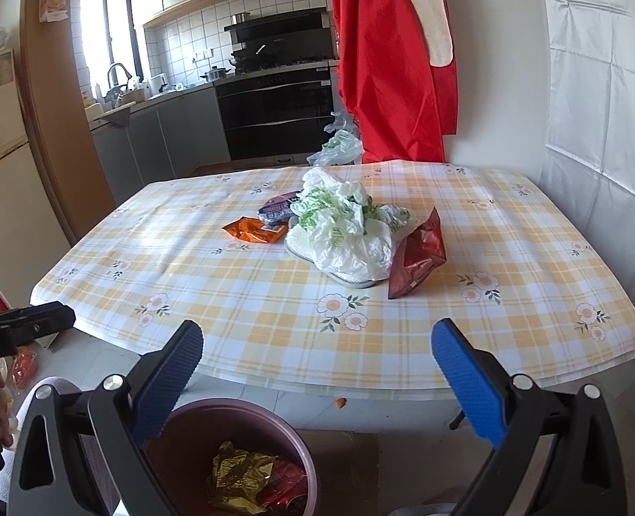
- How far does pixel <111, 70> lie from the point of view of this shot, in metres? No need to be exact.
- 1.48 metres or so.
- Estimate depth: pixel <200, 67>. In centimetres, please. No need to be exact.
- Its depth is about 217 centimetres.
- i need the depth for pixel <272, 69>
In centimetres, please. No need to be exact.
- Close to 170 centimetres.
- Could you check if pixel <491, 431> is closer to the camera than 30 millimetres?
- Nope
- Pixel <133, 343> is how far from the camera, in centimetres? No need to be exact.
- About 32 centimetres.
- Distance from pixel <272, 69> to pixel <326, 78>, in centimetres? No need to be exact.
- Around 40 centimetres, point to point.
